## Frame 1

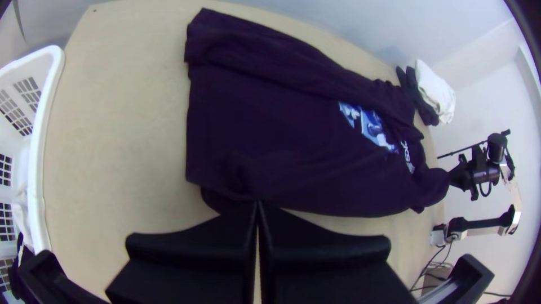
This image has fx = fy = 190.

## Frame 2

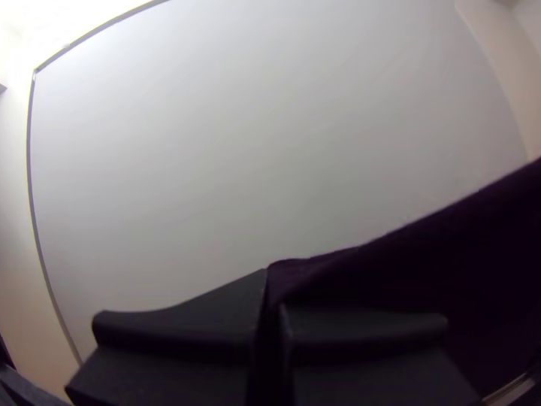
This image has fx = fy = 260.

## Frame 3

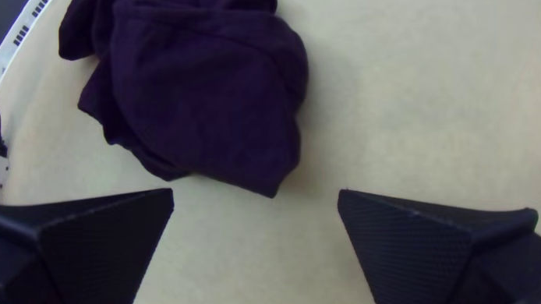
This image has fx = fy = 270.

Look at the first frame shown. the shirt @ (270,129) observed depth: 243mm.
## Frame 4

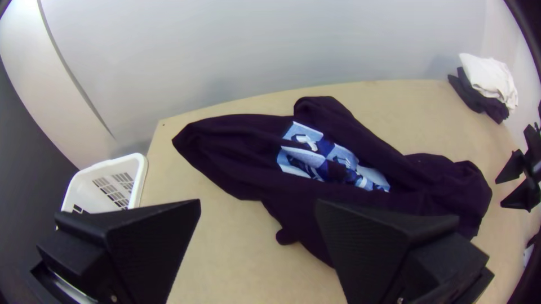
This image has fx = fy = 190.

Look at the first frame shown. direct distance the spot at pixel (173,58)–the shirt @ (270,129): 165mm.
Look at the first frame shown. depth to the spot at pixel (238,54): 245mm.
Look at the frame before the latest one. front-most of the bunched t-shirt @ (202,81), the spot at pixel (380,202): The spot at pixel (380,202).
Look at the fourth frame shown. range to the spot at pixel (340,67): 538mm.
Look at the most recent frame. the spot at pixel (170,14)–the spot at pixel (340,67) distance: 532mm.
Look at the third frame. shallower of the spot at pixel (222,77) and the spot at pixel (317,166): The spot at pixel (222,77).
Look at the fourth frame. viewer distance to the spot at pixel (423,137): 300mm.
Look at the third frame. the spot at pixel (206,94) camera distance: 141mm.
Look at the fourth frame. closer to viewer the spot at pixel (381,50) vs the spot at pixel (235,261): The spot at pixel (235,261).
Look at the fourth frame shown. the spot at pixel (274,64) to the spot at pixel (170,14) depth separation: 150mm.
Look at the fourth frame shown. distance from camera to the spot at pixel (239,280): 225mm.
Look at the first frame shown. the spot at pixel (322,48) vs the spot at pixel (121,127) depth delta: 196mm.
